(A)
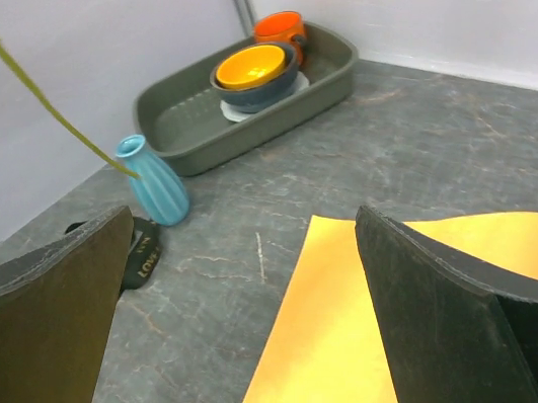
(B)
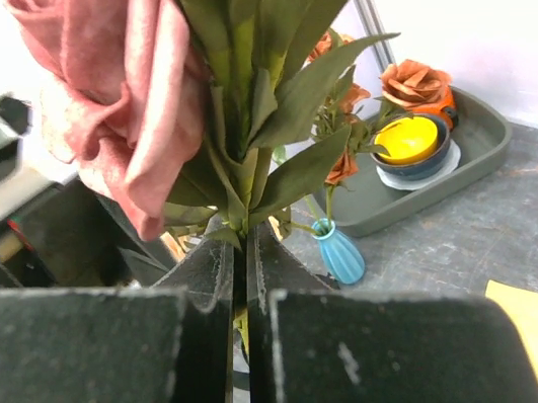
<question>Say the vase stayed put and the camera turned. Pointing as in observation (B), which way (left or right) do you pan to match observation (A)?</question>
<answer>Right.</answer>
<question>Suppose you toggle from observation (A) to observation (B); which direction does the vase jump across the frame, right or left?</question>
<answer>Right.</answer>
